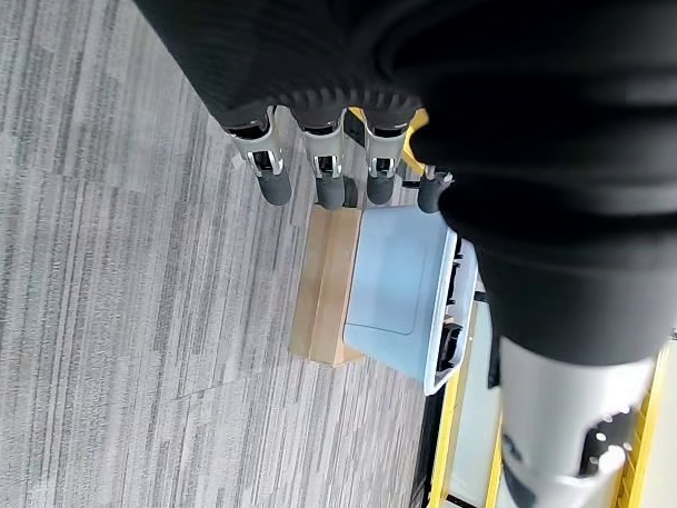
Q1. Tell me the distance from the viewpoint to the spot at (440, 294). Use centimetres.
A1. 80.5 centimetres

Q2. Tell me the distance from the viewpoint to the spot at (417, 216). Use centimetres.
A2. 87.6 centimetres

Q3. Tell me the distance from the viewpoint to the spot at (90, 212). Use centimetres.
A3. 55.6 centimetres

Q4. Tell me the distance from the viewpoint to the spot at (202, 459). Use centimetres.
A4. 79.4 centimetres

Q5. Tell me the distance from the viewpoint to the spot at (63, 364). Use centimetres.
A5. 54.7 centimetres

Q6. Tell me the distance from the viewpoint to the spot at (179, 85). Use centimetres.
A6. 65.7 centimetres

